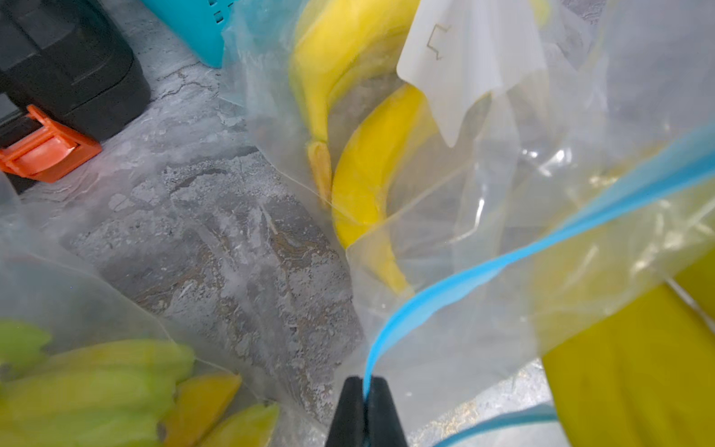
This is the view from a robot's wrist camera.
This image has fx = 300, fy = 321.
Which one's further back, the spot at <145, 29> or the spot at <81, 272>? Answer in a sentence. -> Comparing the spot at <145, 29> with the spot at <81, 272>, the object at greater depth is the spot at <145, 29>.
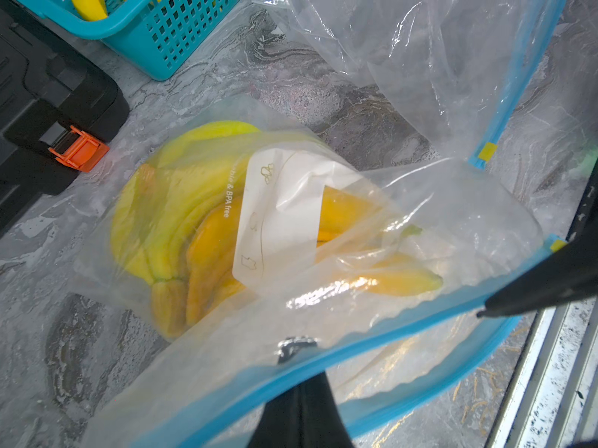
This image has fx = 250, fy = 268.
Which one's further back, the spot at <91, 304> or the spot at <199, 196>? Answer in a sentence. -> Comparing the spot at <91, 304> with the spot at <199, 196>, the object at greater depth is the spot at <91, 304>.
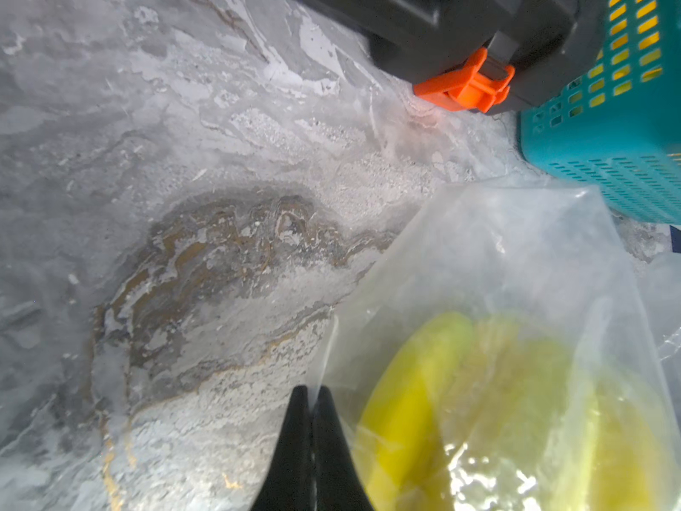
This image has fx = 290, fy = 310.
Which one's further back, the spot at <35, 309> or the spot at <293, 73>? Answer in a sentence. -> Comparing the spot at <35, 309> with the spot at <293, 73>, the object at greater depth is the spot at <293, 73>.
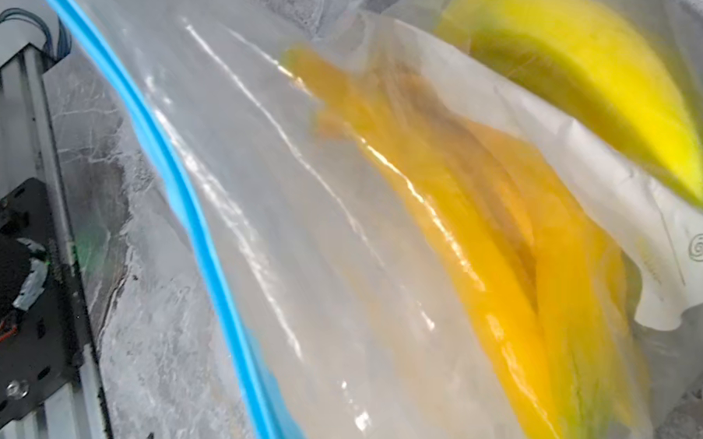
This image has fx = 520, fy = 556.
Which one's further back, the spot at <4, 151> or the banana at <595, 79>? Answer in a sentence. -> Comparing the spot at <4, 151> with the banana at <595, 79>, the object at greater depth is the spot at <4, 151>.
